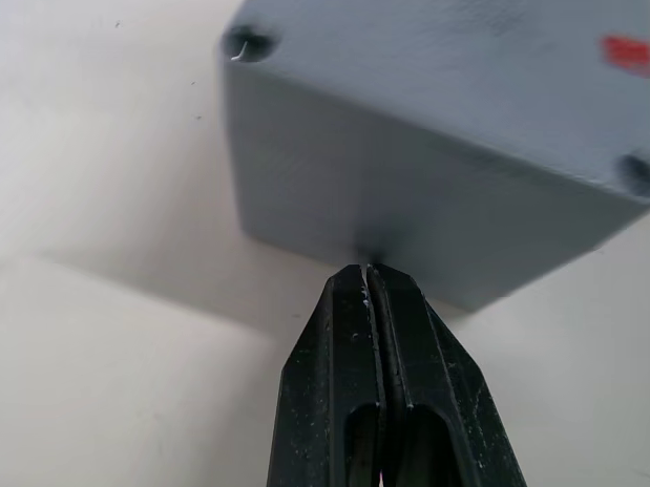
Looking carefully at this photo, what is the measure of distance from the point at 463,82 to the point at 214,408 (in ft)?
0.27

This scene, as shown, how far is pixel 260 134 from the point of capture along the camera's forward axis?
70mm

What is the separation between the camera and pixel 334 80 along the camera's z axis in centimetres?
6.0

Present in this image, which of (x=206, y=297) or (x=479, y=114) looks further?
(x=206, y=297)

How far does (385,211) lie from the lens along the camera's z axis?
78mm

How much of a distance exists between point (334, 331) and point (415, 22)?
0.177 feet

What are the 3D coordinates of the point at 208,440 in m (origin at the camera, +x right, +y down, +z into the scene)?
(-0.025, 0.043, 0.088)

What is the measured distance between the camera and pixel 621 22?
3.06 inches

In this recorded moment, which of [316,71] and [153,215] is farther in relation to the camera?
[153,215]

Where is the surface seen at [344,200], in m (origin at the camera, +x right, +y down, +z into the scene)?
(0.004, -0.008, 0.080)

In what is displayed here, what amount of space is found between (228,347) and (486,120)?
2.91 inches

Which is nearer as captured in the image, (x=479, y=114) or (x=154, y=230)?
(x=479, y=114)

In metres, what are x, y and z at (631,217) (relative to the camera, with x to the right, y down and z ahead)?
(0.049, -0.004, 0.065)

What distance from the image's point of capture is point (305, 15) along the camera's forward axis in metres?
0.07

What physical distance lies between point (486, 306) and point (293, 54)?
0.275 ft

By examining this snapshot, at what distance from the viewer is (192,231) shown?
10.9cm

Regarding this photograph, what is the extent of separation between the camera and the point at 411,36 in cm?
6.8

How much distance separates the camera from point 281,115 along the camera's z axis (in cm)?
6.6

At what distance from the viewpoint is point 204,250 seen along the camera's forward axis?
0.11m

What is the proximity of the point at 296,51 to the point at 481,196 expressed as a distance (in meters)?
0.04

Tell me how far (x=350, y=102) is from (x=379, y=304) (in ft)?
0.12
